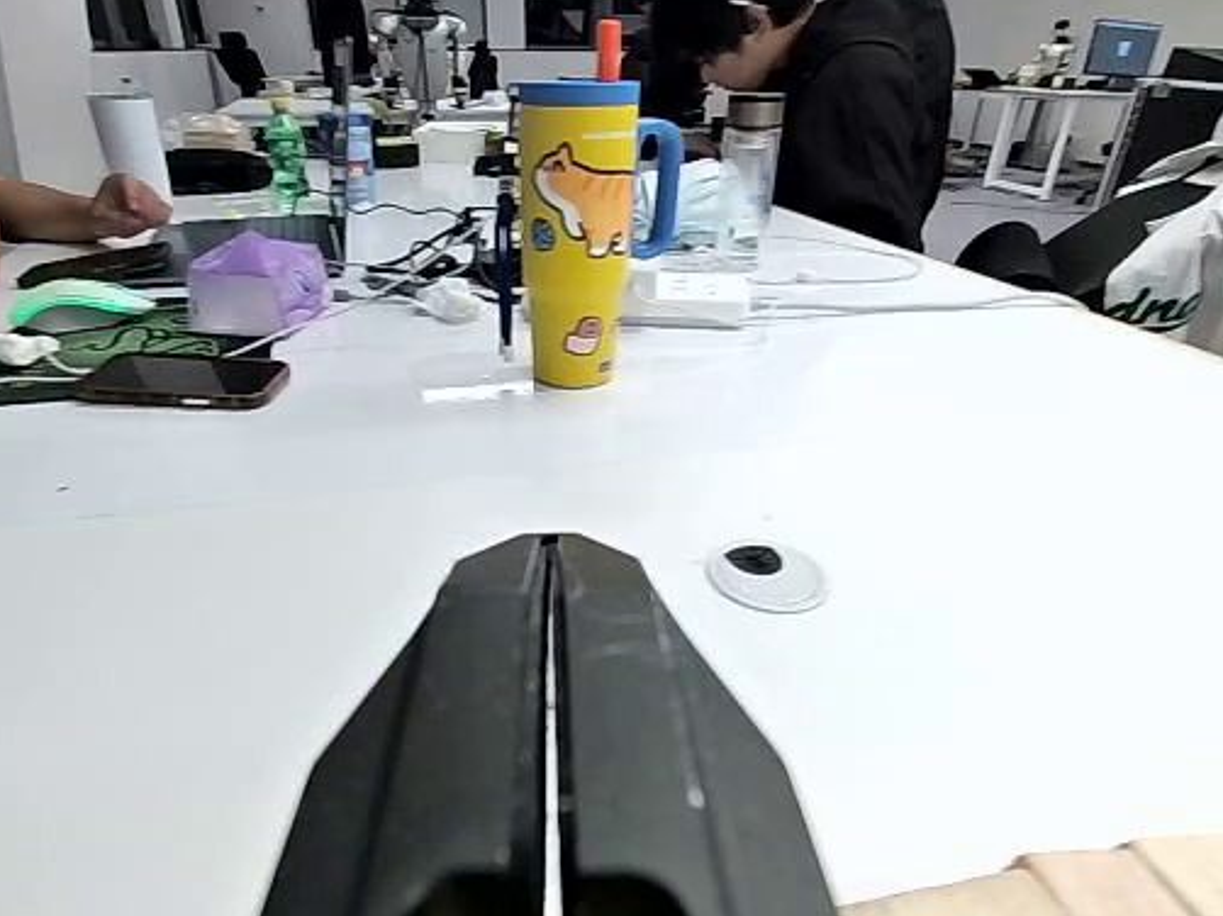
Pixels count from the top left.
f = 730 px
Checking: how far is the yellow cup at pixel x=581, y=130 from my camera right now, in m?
0.478m

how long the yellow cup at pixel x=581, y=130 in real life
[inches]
7.7in

